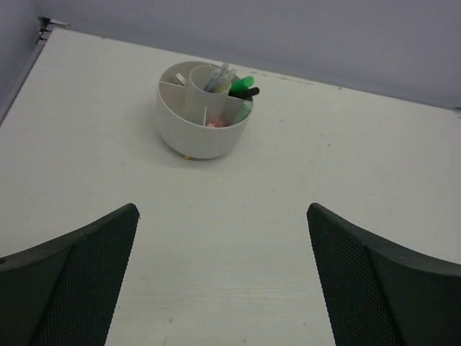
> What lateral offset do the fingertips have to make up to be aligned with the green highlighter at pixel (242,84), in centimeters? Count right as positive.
+2.2
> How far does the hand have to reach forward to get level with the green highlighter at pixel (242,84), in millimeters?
315
